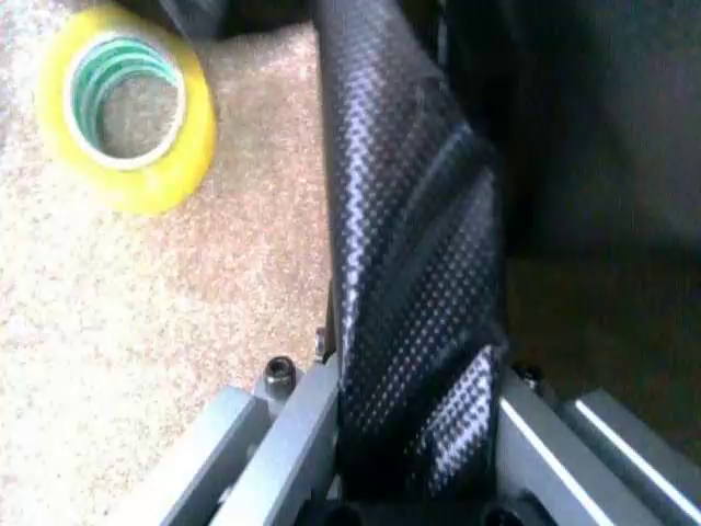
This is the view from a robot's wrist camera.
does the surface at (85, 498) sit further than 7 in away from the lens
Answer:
yes
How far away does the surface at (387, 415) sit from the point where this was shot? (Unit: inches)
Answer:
The camera is 3.2 in from the surface at (387, 415).
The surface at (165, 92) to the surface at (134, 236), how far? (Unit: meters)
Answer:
roughly 0.100 m
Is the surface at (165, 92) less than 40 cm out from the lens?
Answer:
yes
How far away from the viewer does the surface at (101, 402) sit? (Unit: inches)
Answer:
It's about 11.3 in away.
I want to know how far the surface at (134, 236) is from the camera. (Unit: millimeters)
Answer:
It's roughly 299 mm from the lens.
